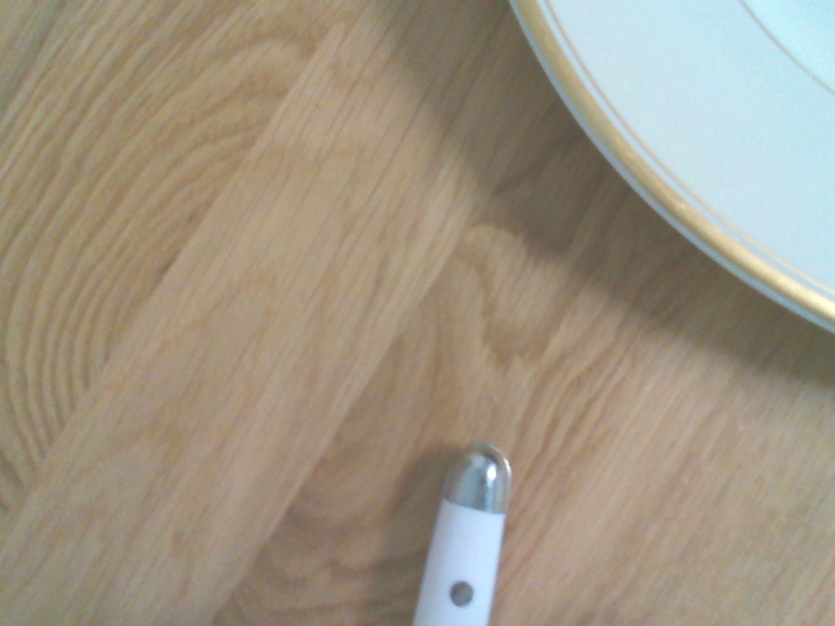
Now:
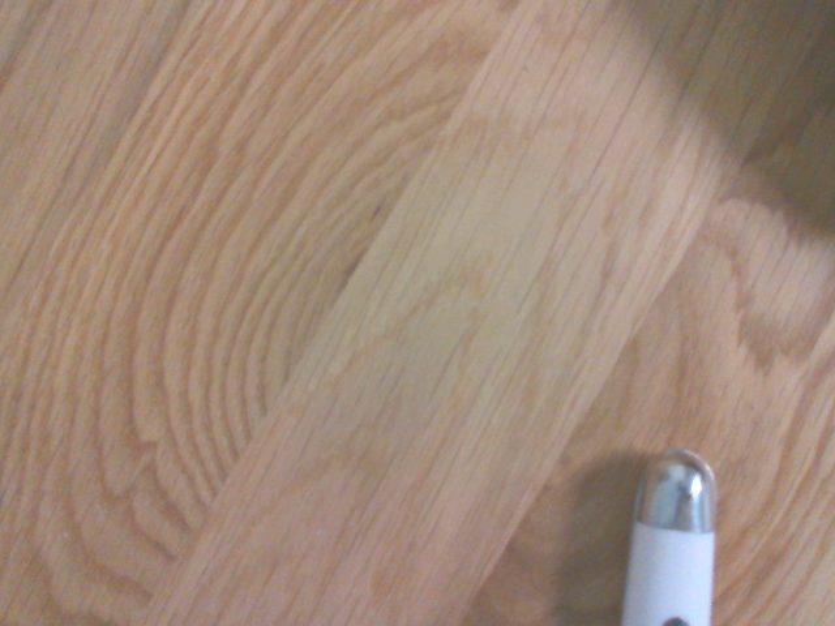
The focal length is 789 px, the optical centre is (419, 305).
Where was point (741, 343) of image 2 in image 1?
[485, 345]
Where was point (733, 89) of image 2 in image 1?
[492, 131]
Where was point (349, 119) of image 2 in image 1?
[169, 143]
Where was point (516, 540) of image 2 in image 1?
[292, 502]
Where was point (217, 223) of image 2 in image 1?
[55, 226]
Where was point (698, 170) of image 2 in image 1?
[459, 198]
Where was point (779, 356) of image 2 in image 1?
[516, 357]
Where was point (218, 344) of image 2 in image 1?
[51, 328]
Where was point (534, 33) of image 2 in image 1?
[327, 77]
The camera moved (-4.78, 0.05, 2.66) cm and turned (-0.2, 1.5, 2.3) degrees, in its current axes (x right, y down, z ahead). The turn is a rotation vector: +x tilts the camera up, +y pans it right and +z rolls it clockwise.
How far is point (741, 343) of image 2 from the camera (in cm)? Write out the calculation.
In image 1: (485, 345)
Lens distortion: small
Without the rotation = (485, 345) rotated by (0.2, -1.5, -2.3) degrees = (466, 340)
Shift in x = 466 − 741 = -275 px
Pixels from centre = 466 − 419 = 47 px
Depth = (focal length × move right − pixels from centre × move ahead) ÷ shift = (789 × (-4.78) − 47 × 2.66) ÷ (-275) = (-3771.42 − 125.02) ÷ (-275) = -3896.44 ÷ (-275) = 14.2 cm
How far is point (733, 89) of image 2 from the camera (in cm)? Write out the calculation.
In image 1: (492, 131)
Lens distortion: small
Without the rotation = (492, 131) rotated by (0.2, -1.5, -2.3) degrees = (464, 126)
Shift in x = 464 − 733 = -269 px
Pixels from centre = 464 − 419 = 45 px
Depth = (focal length × move right − pixels from centre × move ahead) ÷ shift = (789 × (-4.78) − 45 × 2.66) ÷ (-269) = (-3771.42 − 119.7) ÷ (-269) = -3891.12 ÷ (-269) = 14.5 cm
